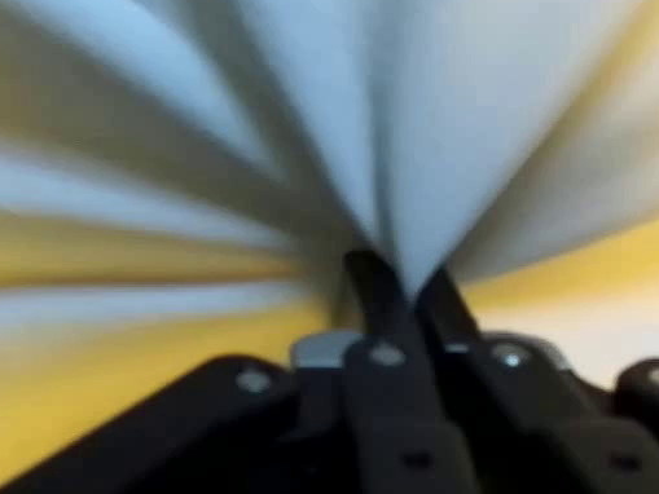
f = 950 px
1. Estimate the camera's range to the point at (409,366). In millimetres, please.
128
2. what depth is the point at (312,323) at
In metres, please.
0.145
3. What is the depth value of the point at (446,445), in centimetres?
10.3
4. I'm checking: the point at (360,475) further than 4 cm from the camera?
yes
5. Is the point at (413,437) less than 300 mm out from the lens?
yes
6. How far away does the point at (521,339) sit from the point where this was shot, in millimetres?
138
